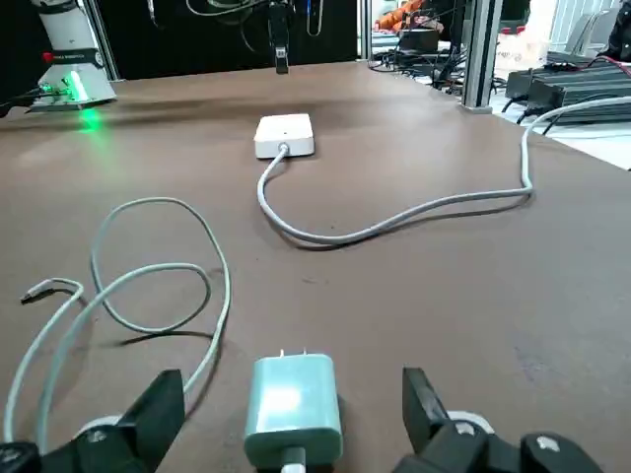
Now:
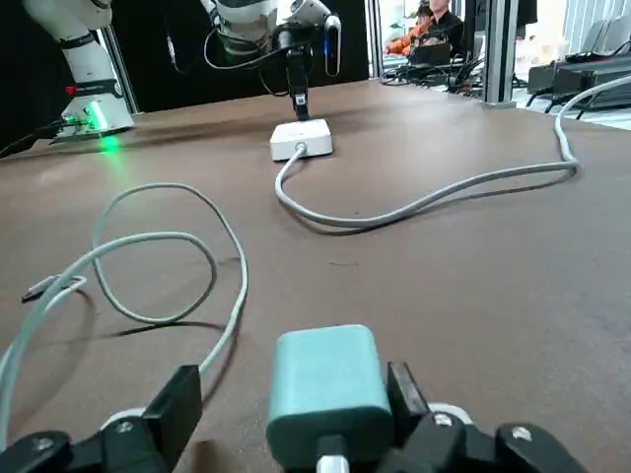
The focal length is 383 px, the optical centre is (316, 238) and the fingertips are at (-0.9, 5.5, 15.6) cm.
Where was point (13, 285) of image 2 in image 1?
[12, 286]
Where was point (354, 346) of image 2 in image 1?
[315, 373]
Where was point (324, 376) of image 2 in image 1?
[290, 400]
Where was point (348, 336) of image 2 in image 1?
[311, 364]
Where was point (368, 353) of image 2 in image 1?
[326, 380]
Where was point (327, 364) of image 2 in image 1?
[293, 389]
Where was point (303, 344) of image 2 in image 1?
[273, 369]
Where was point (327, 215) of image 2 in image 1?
[305, 231]
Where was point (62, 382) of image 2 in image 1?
[67, 389]
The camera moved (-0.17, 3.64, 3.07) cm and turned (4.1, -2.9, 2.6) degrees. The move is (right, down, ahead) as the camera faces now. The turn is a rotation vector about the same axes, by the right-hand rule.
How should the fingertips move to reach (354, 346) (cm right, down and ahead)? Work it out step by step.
Same point in image 1: (315, 373)
Lens distortion: small
With the camera's turn undone = (315, 373) rotated by (-4.1, 2.9, -2.6) degrees = (342, 404)
Parallax in y = 404 - 346 = 58 px
Pixels from centre = 404 - 238 = 166 px
Depth = (focal length * move down - pixels from centre * move ahead) / parallax = (383 * 3.64 - 166 * 3.07) / 58 = (1394.12 - 509.62) / 58 = 884.5 / 58 = 15.2 cm
Right of the camera = (x - centre x) * depth / focal length = (354 - 316) * 15.2 / 383 = 1.5 cm
Down from the camera = (y - centre y) * depth / focal length = (346 - 238) * 15.2 / 383 = 4.3 cm
Offset = (right, down, depth) - fingertips = (1.5, 4.3, 15.2) - (-0.9, 5.5, 15.6) = (2.4, -1.2, -0.4) cm
Would closing now pinch that exact spot? maybe
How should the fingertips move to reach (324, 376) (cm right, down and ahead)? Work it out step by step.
Same point in image 1: (290, 400)
Lens distortion: small
With the camera's turn undone = (290, 400) rotated by (-4.1, 2.9, -2.6) degrees = (317, 434)
Parallax in y = 434 - 376 = 58 px
Pixels from centre = 434 - 238 = 196 px
Depth = (focal length * move down - pixels from centre * move ahead) / parallax = (383 * 3.64 - 196 * 3.07) / 58 = (1394.12 - 601.72) / 58 = 792.4 / 58 = 13.7 cm
Right of the camera = (x - centre x) * depth / focal length = (324 - 316) * 13.7 / 383 = 0.3 cm
Down from the camera = (y - centre y) * depth / focal length = (376 - 238) * 13.7 / 383 = 4.9 cm
Offset = (right, down, depth) - fingertips = (0.3, 4.9, 13.7) - (-0.9, 5.5, 15.6) = (1.2, -0.6, -1.9) cm
Would closing now pinch that exact spot? yes
